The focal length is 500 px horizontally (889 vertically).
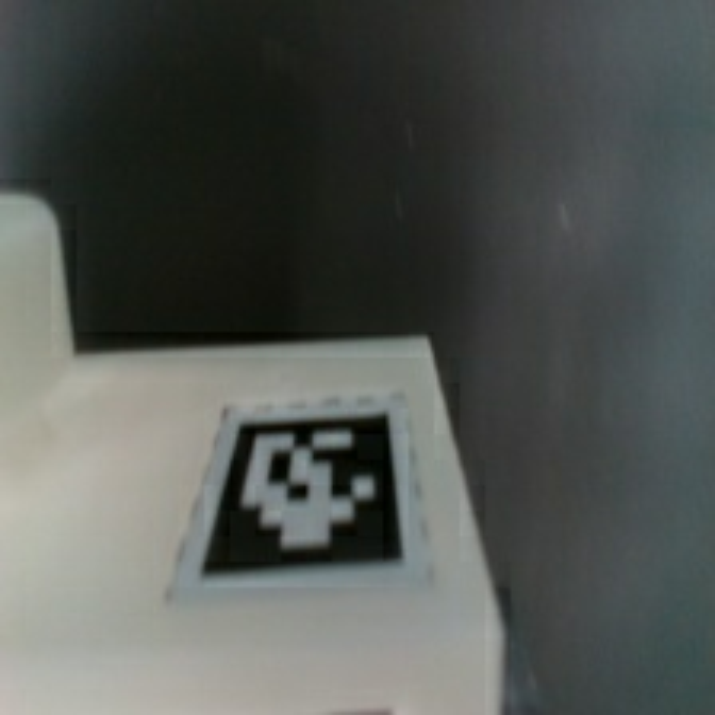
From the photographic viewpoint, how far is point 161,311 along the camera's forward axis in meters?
0.12

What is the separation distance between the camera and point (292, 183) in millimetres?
115

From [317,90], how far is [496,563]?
3.30 inches

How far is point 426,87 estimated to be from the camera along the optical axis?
11.5cm

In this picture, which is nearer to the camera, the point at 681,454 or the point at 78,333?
the point at 78,333

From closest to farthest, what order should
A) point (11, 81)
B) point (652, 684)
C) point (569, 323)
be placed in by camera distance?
point (11, 81)
point (569, 323)
point (652, 684)

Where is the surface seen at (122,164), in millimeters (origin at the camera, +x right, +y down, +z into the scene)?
(-53, -23, 111)

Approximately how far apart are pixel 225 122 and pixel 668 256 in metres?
0.11

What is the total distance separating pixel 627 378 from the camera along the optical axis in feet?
0.43

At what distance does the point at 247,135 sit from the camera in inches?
4.44

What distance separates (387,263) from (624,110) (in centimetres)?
5.9

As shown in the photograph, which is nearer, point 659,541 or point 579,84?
point 579,84

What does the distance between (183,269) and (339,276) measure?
36 millimetres

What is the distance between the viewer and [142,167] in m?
0.11

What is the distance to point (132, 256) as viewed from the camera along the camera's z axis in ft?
0.38

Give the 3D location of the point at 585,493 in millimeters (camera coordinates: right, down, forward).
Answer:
(60, 21, 136)

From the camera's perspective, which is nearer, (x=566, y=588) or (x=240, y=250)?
(x=240, y=250)

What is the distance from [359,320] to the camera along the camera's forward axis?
0.12m

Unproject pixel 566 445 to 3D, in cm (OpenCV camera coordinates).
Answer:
(5.4, 1.4, 13.4)

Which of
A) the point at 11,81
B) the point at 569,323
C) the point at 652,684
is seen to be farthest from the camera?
the point at 652,684

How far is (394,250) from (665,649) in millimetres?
106

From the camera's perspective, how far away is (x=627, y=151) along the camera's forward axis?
121 millimetres

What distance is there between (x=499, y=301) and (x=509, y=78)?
3.0 cm
